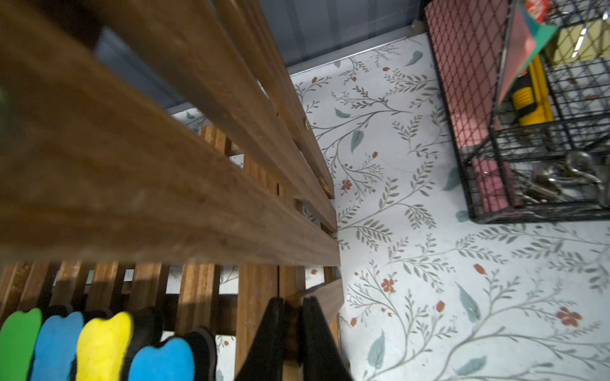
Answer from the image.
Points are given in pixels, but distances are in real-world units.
A straight line from point (418, 355) to point (383, 172) would be 0.177 m long.
The distance from the camera to point (312, 290) comes out to 0.114 m.
The distance from the camera to point (181, 342) is 0.109 m.
The distance from the camera to point (195, 280) is 0.131 m.
The distance from the camera to point (418, 355) exceeds that to point (315, 304) by 0.117 m.
Seen from the camera, point (383, 172) lies at a depth of 0.263 m.
Point (537, 335) sits 0.184 m from the camera.
